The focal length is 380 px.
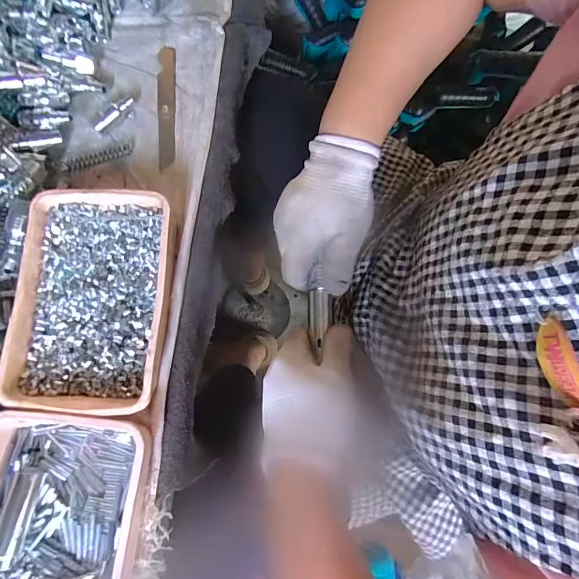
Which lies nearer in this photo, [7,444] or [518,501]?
[518,501]

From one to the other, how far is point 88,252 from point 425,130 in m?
0.633

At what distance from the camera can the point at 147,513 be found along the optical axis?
35.0 cm

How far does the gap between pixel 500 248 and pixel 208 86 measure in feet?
1.199

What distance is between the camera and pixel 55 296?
37.0 centimetres

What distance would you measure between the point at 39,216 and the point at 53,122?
11.3 centimetres

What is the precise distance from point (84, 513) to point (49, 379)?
0.400 feet

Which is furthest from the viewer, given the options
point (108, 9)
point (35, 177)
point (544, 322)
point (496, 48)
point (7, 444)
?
point (496, 48)

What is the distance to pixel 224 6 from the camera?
428mm

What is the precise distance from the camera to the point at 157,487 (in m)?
0.355

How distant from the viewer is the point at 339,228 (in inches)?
11.60

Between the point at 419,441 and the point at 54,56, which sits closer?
the point at 419,441

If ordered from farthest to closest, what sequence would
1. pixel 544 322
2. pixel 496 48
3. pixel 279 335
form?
pixel 279 335 > pixel 496 48 > pixel 544 322

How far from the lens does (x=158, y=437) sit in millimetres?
359

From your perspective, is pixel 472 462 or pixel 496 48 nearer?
pixel 472 462

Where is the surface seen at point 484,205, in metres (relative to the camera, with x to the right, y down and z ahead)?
(0.118, -0.051, 0.224)

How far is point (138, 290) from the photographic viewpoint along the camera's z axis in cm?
37.2

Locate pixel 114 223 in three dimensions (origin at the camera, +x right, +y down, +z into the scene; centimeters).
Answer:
(-17.4, -6.6, 37.6)

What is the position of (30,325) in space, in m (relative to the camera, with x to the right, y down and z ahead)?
(-0.244, 0.033, 0.365)

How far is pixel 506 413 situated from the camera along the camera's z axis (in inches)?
7.63

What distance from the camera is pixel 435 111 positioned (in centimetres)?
65.8

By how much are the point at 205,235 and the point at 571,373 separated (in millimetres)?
327

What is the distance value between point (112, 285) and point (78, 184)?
0.418 ft
